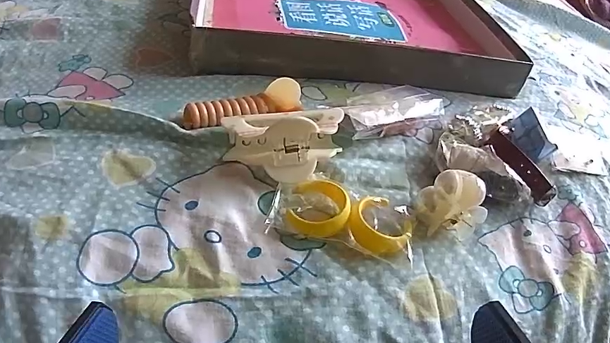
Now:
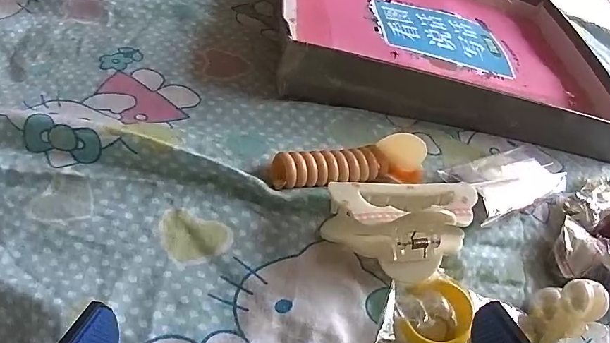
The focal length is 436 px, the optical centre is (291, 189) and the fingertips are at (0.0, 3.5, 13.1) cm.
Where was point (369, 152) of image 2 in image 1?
[258, 98]
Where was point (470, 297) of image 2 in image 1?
[348, 193]
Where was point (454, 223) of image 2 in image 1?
[319, 131]
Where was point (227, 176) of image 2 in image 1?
[149, 123]
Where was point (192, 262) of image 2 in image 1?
[125, 184]
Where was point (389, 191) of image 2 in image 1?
[268, 117]
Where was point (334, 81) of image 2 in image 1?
[233, 55]
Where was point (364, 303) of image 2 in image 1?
[256, 201]
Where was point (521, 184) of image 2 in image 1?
[391, 108]
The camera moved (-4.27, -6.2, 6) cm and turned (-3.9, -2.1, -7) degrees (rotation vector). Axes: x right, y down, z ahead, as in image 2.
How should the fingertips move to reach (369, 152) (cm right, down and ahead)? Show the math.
Same point in image 1: (258, 98)
Lens distortion: small
Without the rotation = (258, 98) rotated by (3.9, 2.1, 7) degrees = (287, 64)
Disparity in y = 64 - 152 = -88 px
Pixels from centre = 64 - 189 = -125 px
Depth = (focal length * move down - pixels from centre * move ahead) / disparity = (436 * (-6.2) - (-125) * 6) / (-88) = (-2703.2 - (-750)) / (-88) = -1953.2 / (-88) = 22.2 cm
Right of the camera = (x - centre x) * depth / focal length = (369 - 291) * 22.2 / 436 = 4.0 cm
Down from the camera = (y - centre y) * depth / focal length = (152 - 189) * 22.2 / 436 = -1.9 cm
Offset = (right, down, depth) - fingertips = (4.0, -1.9, 22.2) - (0.0, 3.5, 13.1) = (4.0, -5.4, 9.1) cm
Would the fingertips close on that exact spot? no
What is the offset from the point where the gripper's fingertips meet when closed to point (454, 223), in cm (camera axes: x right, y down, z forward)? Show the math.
Same point in image 1: (319, 131)
Lens distortion: small
Without the rotation = (319, 131) rotated by (3.9, 2.1, 7) degrees = (344, 105)
Disparity in y = 105 - 223 = -118 px
Pixels from centre = 105 - 189 = -84 px
Depth = (focal length * move down - pixels from centre * move ahead) / disparity = (436 * (-6.2) - (-84) * 6) / (-118) = (-2703.2 - (-504)) / (-118) = -2199.2 / (-118) = 18.6 cm
Right of the camera ≈ 7.3 cm
Down from the camera ≈ 1.5 cm
Offset = (right, down, depth) - fingertips = (7.3, 1.5, 18.6) - (0.0, 3.5, 13.1) = (7.3, -2.0, 5.5) cm
Would the fingertips close on that exact spot? no
